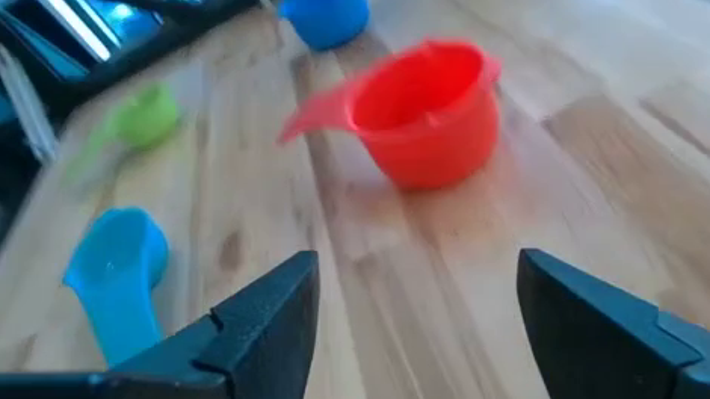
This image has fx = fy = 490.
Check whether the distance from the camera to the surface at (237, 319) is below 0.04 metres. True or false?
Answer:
False.
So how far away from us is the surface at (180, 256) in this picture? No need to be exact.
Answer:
Around 0.33 metres.
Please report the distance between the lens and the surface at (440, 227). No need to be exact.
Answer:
Around 0.25 metres.
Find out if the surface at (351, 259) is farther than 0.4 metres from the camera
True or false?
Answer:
False.
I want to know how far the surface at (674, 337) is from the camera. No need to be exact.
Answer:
Around 0.06 metres.
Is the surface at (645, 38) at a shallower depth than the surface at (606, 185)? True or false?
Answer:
False.
